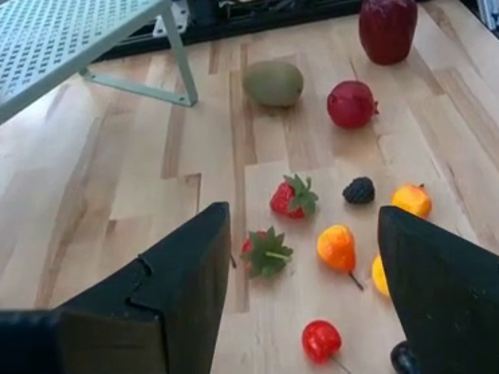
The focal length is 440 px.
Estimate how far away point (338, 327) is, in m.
0.29
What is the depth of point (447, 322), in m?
0.07
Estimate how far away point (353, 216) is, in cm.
36.3
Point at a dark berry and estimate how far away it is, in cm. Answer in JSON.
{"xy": [358, 193], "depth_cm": 36.3}
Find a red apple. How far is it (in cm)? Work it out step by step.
Location: (388, 10)
Edges: (358, 26), (415, 26)
Apparent size = 415 - 358 = 57 px
True size ≈ 6.2 cm
Depth = focal length × true size / apparent size = 440 × 6.2 / 57 = 47.9 cm
